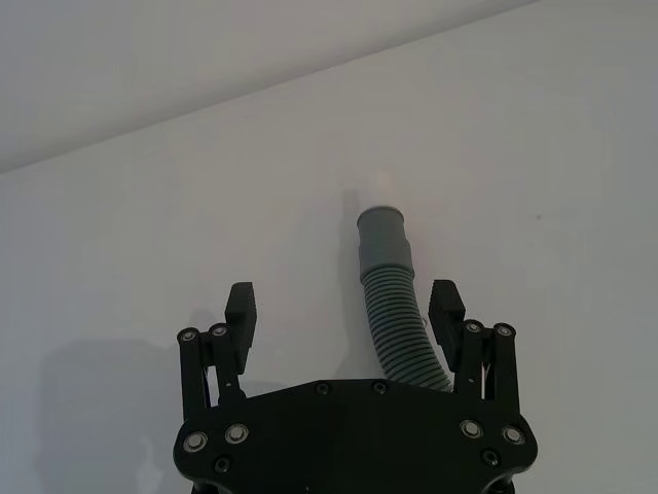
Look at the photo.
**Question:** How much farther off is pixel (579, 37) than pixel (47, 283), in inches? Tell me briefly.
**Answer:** 2.7 in more distance.

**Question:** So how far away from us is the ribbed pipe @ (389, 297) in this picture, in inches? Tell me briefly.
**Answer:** The camera is 7.2 in from the ribbed pipe @ (389, 297).

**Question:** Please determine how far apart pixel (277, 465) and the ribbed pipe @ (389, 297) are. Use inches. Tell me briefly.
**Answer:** Close to 4.1 in.

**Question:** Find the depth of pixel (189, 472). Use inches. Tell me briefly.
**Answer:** Its depth is about 3.6 in.

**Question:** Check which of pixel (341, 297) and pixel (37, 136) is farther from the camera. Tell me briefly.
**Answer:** Pixel (37, 136) is more distant.

